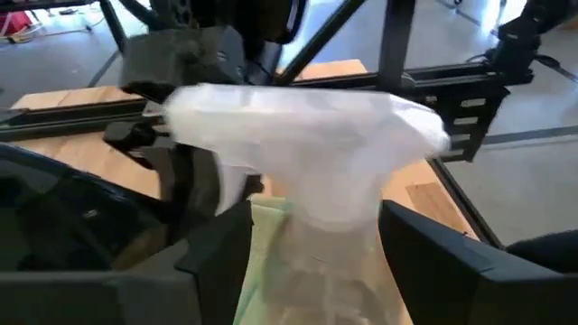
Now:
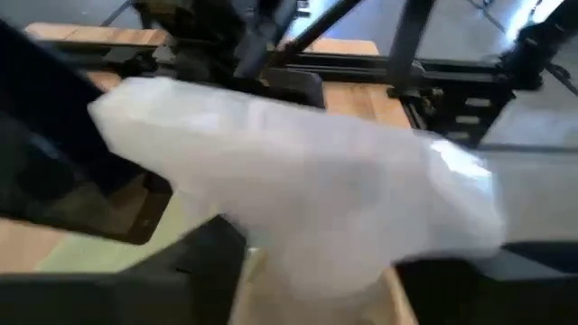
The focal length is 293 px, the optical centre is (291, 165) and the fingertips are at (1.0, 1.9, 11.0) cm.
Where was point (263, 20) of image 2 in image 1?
[250, 70]
